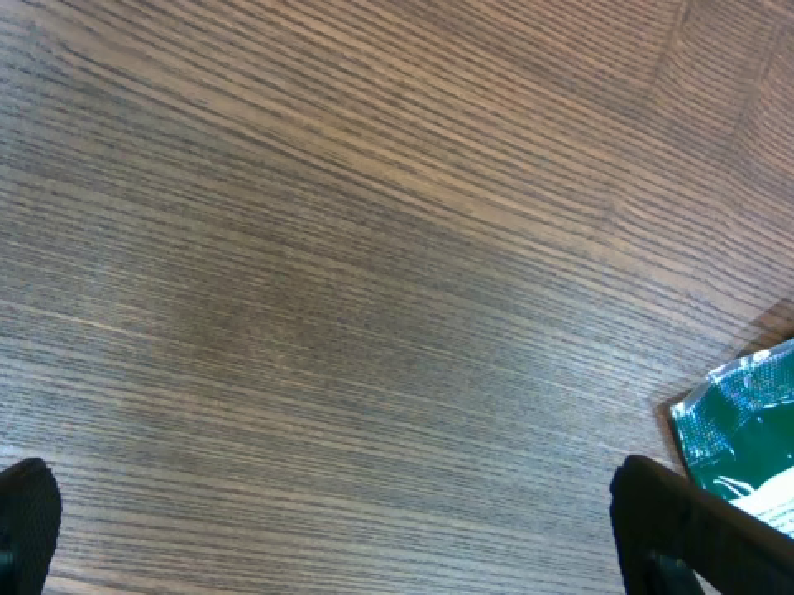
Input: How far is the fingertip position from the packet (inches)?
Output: 6.9
